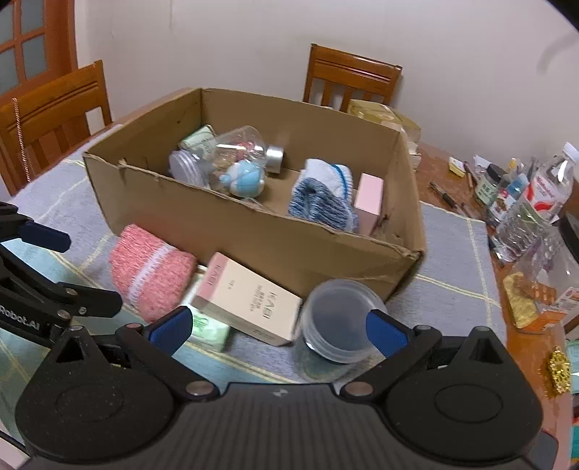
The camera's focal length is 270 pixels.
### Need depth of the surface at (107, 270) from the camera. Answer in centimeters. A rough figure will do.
About 24 centimeters.

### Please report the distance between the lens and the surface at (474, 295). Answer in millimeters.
The surface at (474, 295) sits about 266 millimeters away.

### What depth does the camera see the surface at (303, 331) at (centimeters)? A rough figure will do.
About 16 centimeters from the camera.

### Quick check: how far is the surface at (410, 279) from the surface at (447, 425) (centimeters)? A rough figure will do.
About 14 centimeters, straight-line.

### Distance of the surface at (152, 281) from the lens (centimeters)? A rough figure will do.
The camera is 20 centimeters from the surface at (152, 281).

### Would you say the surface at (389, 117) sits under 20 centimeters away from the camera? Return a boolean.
false

